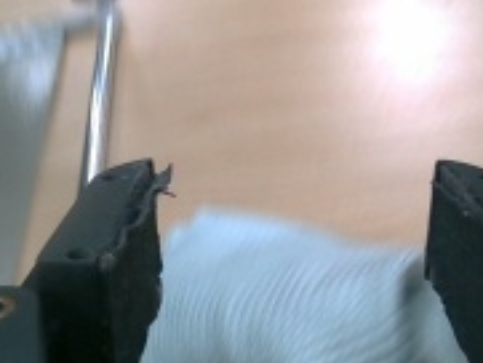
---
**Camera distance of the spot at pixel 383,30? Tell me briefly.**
Close to 300mm.

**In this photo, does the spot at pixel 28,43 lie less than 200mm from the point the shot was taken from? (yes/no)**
No

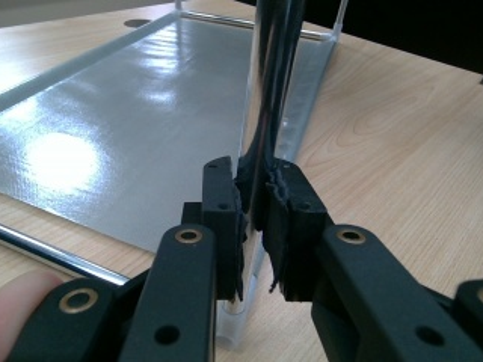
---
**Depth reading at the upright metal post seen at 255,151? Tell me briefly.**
Somewhere near 91mm.

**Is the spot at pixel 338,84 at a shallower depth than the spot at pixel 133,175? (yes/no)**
No

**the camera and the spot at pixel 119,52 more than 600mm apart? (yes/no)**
No

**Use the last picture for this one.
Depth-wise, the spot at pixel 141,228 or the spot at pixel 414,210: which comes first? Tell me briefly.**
The spot at pixel 141,228 is closer.

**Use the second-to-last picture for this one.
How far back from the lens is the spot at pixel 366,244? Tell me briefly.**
Close to 208mm.

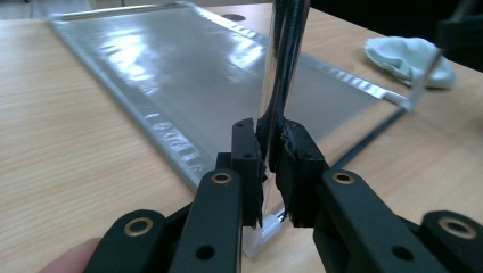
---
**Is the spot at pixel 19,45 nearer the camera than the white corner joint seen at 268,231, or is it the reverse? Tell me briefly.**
The white corner joint seen at 268,231 is closest.

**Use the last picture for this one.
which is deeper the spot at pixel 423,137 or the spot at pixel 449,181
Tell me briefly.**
That's the spot at pixel 423,137.

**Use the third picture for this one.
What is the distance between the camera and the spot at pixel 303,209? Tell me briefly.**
Depth: 81mm.

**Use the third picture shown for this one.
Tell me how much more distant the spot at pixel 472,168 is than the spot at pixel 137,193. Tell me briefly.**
Roughly 50mm farther from the camera.

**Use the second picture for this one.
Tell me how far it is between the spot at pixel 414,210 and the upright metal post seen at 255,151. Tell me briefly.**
Roughly 183mm in a straight line.

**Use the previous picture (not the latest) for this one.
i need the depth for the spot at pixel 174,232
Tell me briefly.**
Estimated at 74mm.

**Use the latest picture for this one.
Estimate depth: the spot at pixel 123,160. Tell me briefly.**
Around 192mm.

